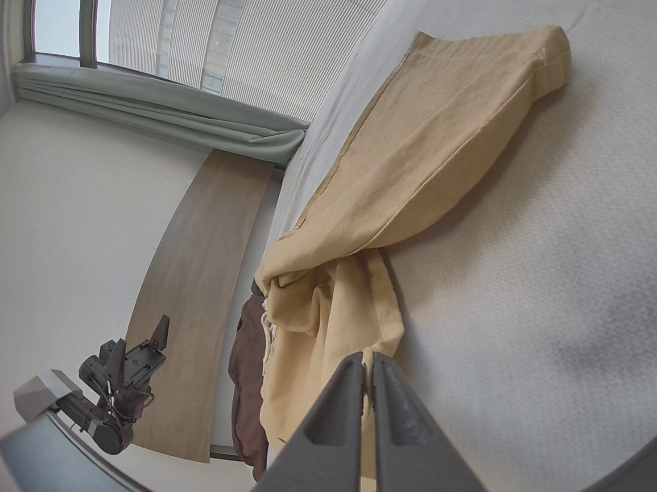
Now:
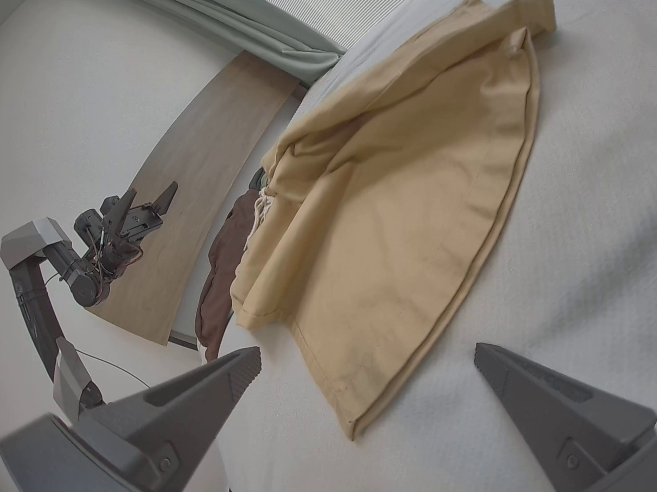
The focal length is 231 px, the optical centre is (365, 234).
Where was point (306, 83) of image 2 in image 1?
[280, 165]
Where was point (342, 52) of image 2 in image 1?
[306, 127]
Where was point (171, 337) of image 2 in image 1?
[211, 453]
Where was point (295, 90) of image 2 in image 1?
[273, 174]
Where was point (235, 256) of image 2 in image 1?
[256, 376]
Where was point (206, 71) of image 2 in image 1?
[183, 177]
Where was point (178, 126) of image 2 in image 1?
[168, 238]
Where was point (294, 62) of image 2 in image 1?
[264, 148]
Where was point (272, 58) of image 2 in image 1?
[242, 150]
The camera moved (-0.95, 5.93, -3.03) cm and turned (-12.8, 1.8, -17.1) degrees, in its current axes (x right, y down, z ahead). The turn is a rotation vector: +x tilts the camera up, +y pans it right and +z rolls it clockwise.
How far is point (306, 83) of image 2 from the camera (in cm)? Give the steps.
Same point in image 1: (280, 165)
Lens distortion: too large to triangulate
Estimated depth: about 116.9 cm
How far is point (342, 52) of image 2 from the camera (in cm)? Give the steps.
Same point in image 1: (306, 127)
Lens distortion: too large to triangulate
Estimated depth: about 101.0 cm
